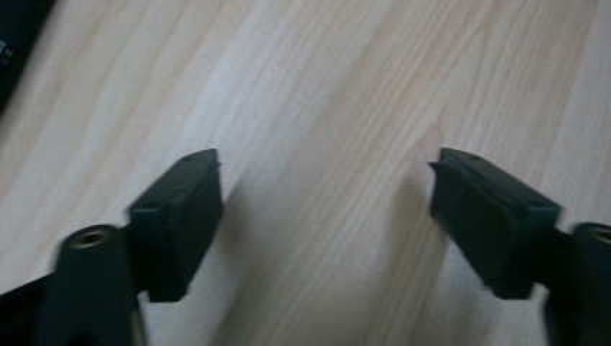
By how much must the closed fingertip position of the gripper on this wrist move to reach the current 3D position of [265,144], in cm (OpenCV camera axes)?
(-2.5, -1.2, 0.4)

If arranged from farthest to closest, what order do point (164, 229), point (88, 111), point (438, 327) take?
point (88, 111) → point (438, 327) → point (164, 229)

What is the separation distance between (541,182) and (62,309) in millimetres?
138

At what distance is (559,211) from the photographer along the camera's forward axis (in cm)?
6.3

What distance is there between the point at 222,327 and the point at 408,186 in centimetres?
7.8

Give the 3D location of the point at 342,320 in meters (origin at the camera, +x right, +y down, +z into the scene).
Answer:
(0.012, 0.046, 0.098)

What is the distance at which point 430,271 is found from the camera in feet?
0.33

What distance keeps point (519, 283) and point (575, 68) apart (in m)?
0.11

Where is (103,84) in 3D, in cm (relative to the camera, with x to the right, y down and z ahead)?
(-8.1, -3.5, 12.4)

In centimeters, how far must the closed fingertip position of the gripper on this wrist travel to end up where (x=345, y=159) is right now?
0.9

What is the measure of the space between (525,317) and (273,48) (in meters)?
0.13

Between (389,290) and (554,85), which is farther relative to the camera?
(554,85)

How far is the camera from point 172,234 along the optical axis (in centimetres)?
6.4

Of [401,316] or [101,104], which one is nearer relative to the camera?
[401,316]

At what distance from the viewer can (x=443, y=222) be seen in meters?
0.10

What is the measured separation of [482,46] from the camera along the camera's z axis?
5.05 inches

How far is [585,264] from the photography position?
5.6 centimetres

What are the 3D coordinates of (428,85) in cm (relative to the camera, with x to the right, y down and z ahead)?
(4.9, -3.5, 12.3)

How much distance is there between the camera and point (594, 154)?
114mm

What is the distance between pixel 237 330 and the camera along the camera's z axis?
0.320 ft

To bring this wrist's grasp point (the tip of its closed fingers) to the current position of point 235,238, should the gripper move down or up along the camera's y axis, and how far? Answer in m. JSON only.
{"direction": "down", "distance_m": 0.020}

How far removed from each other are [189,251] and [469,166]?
7.4cm

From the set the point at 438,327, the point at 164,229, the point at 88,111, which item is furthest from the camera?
the point at 88,111

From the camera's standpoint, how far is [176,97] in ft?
0.40

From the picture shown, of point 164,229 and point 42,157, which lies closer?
point 164,229

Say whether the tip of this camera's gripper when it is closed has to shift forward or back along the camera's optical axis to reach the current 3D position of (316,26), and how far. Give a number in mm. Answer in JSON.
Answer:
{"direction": "forward", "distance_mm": 20}

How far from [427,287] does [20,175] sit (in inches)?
5.78
